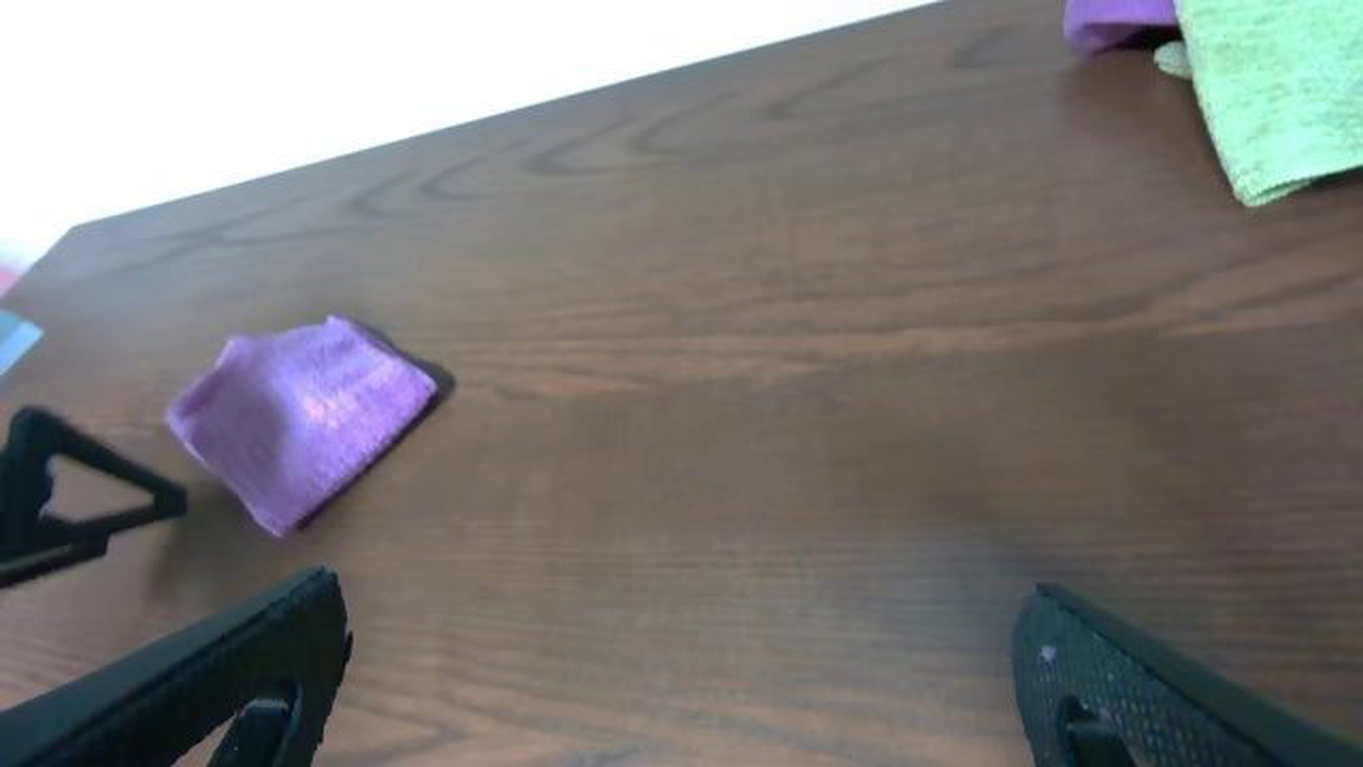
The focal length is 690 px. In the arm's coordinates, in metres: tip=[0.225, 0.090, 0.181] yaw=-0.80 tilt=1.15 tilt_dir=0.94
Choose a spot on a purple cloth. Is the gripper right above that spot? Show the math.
Purple cloth: at (309, 395)
Going straight down, the gripper lands: below the image
Offset right in the image ≈ -0.290 m
Offset up in the image ≈ 0.221 m
Image right, in the arm's axes = (cos(yaw), sin(yaw)) = (cos(-0.80), sin(-0.80)) = (0.697, -0.717)
Image up, in the arm's axes = (-sin(yaw), cos(yaw)) = (0.717, 0.697)
Move = offset right × image right + offset up × image up = -0.290 × (0.697, -0.717) + 0.221 × (0.717, 0.697) = (-0.044, 0.362) m
New position = tip + move = (0.225, 0.090) + (-0.044, 0.362) = (0.181, 0.452) m
Distance to move = √((-0.044)² + 0.362²) = 0.365 m
Lined up (within 0.02 m)? 0.365 ≥ 0.02, so no
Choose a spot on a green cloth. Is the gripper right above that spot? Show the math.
Green cloth: at (1274, 50)
Going straight down, the gripper lands: below the image
Offset right in the image ≈ 0.246 m
Offset up in the image ≈ 0.302 m
Image right, in the arm's axes = (cos(yaw), sin(yaw)) = (cos(-0.80), sin(-0.80)) = (0.697, -0.717)
Image up, in the arm's axes = (-sin(yaw), cos(yaw)) = (0.717, 0.697)
Move = offset right × image right + offset up × image up = 0.246 × (0.697, -0.717) + 0.302 × (0.717, 0.697) = (0.388, 0.034) m
New position = tip + move = (0.225, 0.090) + (0.388, 0.034) = (0.613, 0.124) m
Distance to move = √(0.388² + 0.034²) = 0.389 m
Lined up (within 0.02 m)? 0.389 ≥ 0.02, so no
